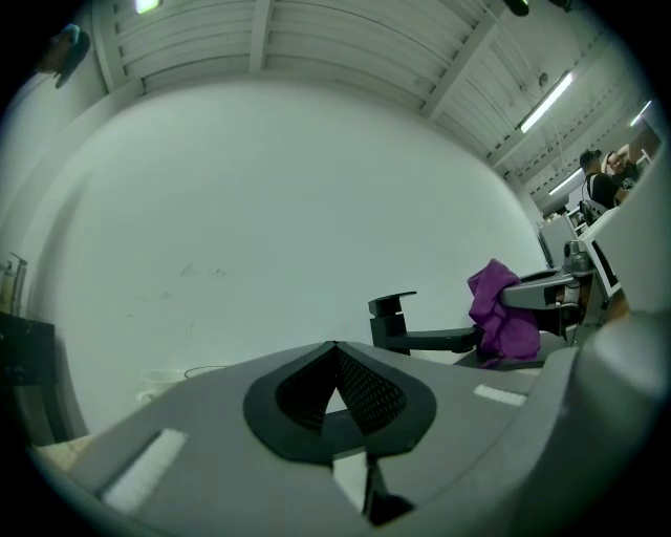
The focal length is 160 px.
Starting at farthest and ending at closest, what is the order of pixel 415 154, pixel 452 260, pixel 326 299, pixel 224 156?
1. pixel 415 154
2. pixel 452 260
3. pixel 224 156
4. pixel 326 299

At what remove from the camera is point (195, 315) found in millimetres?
201

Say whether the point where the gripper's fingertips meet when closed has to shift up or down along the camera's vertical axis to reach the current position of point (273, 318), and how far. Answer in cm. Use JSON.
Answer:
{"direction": "down", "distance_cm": 3.2}

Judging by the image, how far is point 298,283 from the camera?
27.4 centimetres

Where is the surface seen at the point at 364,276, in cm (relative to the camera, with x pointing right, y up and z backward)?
(5.5, -2.0, -31.6)

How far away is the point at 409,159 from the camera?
583 millimetres

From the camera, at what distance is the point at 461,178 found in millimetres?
754

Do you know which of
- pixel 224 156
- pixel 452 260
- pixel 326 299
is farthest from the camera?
pixel 452 260

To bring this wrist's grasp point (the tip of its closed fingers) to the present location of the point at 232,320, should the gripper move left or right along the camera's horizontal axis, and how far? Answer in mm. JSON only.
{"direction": "left", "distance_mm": 176}

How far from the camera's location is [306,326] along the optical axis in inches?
9.94

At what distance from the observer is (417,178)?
53.3cm

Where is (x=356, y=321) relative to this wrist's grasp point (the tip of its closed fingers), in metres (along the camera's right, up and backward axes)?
(0.028, -0.048, -0.170)

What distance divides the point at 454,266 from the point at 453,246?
0.252 feet

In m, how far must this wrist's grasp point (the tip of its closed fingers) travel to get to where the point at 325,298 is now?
0.171

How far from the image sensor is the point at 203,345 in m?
0.190

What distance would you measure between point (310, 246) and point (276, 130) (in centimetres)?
46.4

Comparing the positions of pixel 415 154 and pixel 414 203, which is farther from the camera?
pixel 415 154

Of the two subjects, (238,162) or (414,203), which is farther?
(414,203)

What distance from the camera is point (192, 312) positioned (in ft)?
0.658

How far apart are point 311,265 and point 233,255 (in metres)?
0.146

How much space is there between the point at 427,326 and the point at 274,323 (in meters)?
0.319

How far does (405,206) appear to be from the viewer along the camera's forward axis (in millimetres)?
438

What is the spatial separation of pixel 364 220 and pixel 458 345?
1.018 feet

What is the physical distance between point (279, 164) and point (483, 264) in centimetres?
78.1

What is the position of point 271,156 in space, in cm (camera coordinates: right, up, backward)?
(-18.1, 30.1, -36.4)

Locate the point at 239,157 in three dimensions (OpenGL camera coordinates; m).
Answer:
(-0.261, 0.291, -0.335)

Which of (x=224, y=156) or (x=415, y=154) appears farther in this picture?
(x=415, y=154)
